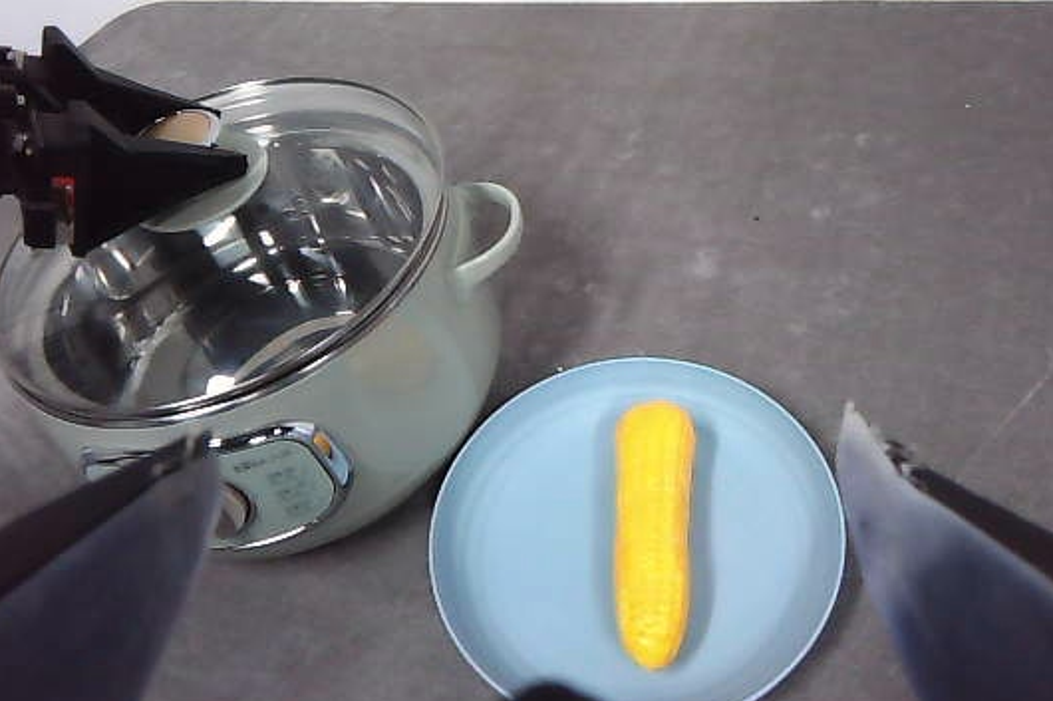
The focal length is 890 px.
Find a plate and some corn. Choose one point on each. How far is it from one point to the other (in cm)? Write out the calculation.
Plate: at (503, 551), depth ≈ 45.4 cm
Corn: at (656, 531), depth ≈ 41.1 cm
Difference across the image ≈ 7.5 cm
Depth difference = 45.4 - 41.1 = 4.3 cm
Distance = sqrt(difference across the image^2 + depth difference^2) = sqrt(7.5^2 + 4.3^2) = 8.6 cm
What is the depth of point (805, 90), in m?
0.695
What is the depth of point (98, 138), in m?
0.376
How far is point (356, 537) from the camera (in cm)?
47.9
